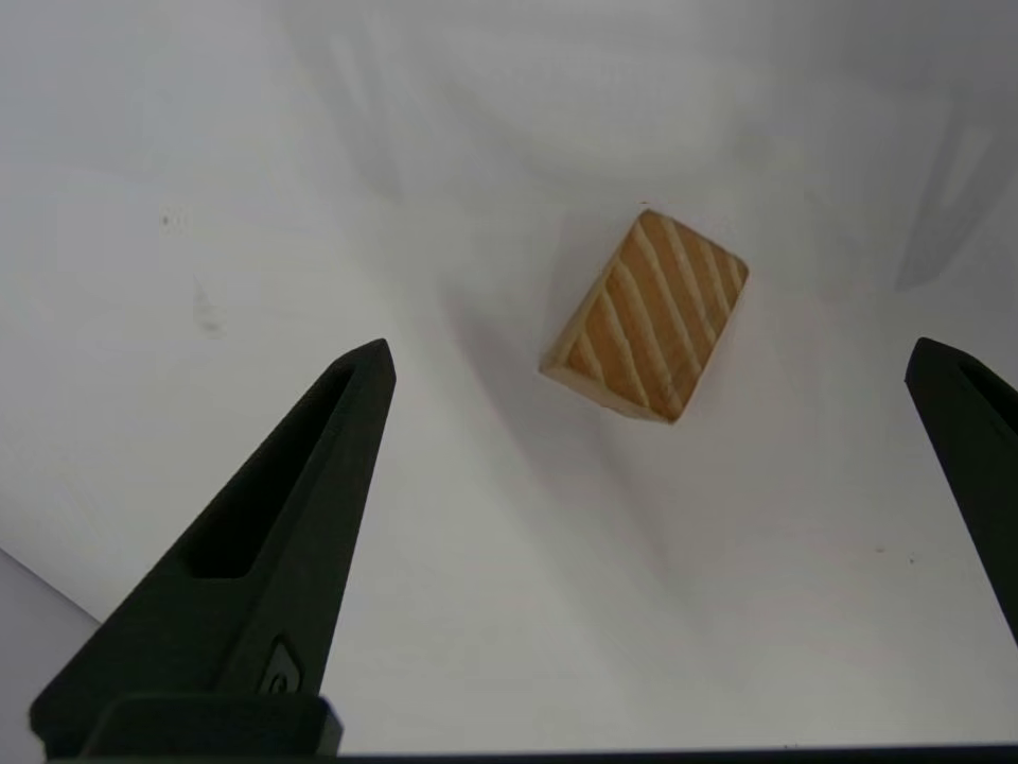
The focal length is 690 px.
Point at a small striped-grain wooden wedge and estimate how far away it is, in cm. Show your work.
Position in the image: (630, 351)
Endpoints: (592, 287), (711, 353)
Span in the image = sqrt((711 - 592)^2 + (353 - 287)^2) = 136 px
Actual span ≈ 2.7 cm
Depth = focal length * actual span / span in the image = 690 * 2.7 / 136 = 13.7 cm
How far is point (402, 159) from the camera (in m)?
0.136
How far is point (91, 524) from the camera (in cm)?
24.8
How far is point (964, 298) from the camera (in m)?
0.136
